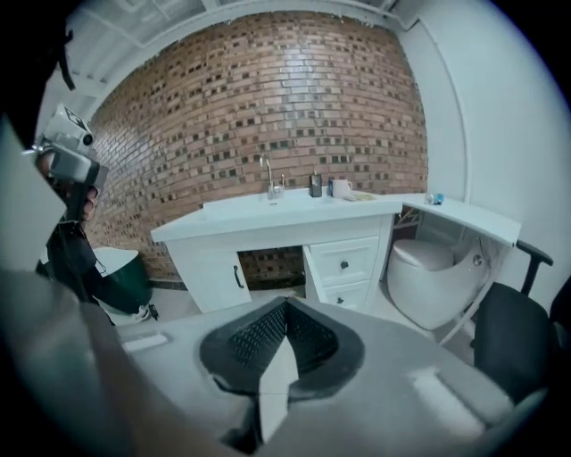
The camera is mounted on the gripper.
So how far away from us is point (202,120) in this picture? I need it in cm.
Estimated at 68 centimetres.
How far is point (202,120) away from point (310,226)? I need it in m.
Straight line: 0.99 metres.
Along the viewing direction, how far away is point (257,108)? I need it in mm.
That's 674 millimetres.
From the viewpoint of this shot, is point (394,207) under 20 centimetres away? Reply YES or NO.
NO.
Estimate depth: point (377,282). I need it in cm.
It's roughly 56 centimetres from the lens.
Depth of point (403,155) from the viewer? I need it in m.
0.77 metres or so.
